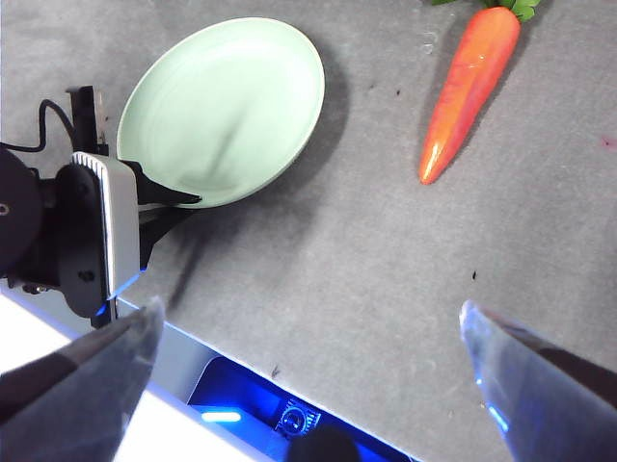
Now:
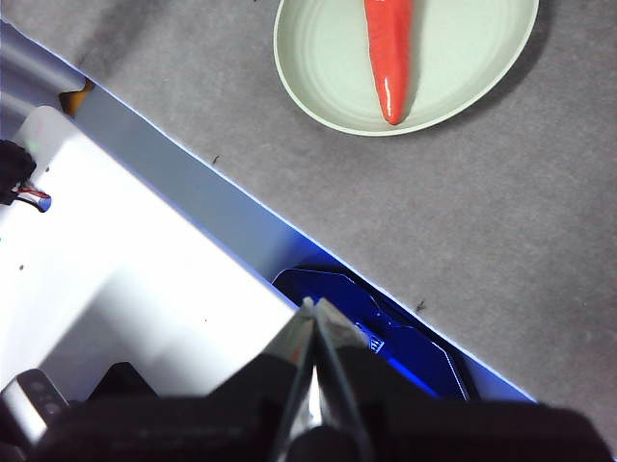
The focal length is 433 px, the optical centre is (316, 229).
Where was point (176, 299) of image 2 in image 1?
hidden
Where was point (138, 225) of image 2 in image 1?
[10, 344]
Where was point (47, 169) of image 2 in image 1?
out of view
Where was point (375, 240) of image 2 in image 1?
[230, 316]
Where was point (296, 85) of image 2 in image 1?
hidden
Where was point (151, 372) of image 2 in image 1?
out of view
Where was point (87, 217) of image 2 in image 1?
out of view
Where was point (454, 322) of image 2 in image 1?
[305, 380]
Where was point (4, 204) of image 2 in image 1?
out of view
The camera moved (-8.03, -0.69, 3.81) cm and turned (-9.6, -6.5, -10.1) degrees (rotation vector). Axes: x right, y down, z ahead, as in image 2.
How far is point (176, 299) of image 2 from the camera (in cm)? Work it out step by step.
Match in image 1: hidden, so can't triangulate
Estimated depth ≈ 38.1 cm
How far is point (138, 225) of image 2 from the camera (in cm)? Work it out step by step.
Match in image 1: (10, 344)
Lens distortion: small
Corrected for the turn = (10, 344) rotated by (9.6, 6.5, 10.1) degrees = (76, 218)
Disparity in x = 76 − 138 = -62 px
Pixels from centre = 76 − 316 = -240 px
Depth = (focal length × move right − pixels from centre × move ahead) ÷ disparity = (433 × (-8.03) − (-240) × 3.81) ÷ (-62) = (-3476.99 − (-914.4)) ÷ (-62) = -2562.59 ÷ (-62) = 41.3 cm
